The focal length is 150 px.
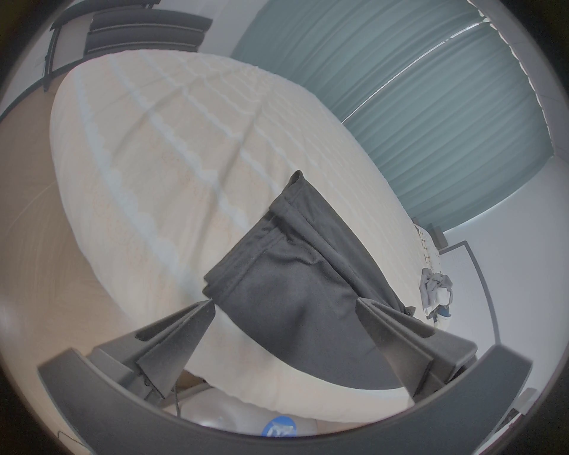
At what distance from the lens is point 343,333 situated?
15.3 centimetres

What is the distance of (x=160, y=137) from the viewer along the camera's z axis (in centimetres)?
12.2

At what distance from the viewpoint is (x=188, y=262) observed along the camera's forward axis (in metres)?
0.105

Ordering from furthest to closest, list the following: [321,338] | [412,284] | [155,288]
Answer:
[412,284], [321,338], [155,288]

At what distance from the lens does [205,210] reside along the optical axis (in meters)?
0.130

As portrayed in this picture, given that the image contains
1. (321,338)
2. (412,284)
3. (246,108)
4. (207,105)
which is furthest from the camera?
(412,284)

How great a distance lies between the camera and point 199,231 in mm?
120

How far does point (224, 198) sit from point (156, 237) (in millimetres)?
73

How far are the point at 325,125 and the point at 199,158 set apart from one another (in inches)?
23.76

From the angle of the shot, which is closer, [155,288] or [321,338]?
[155,288]

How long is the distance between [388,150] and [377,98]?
51.0cm

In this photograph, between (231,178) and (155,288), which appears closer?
(155,288)

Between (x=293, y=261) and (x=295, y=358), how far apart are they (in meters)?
0.096

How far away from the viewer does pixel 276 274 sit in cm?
13.8

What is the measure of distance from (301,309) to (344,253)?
0.362 ft

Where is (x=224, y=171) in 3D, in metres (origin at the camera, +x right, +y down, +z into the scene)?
(-0.066, -0.062, 0.159)

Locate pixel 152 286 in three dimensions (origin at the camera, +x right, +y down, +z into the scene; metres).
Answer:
(-0.093, 0.041, 0.084)

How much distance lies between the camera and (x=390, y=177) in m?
1.376

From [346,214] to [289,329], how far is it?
0.795 ft

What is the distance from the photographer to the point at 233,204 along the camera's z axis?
0.500ft

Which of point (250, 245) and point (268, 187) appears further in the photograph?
point (268, 187)

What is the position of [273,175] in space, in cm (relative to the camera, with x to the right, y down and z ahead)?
(-1.6, -7.4, 20.9)

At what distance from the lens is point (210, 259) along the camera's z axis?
0.117m
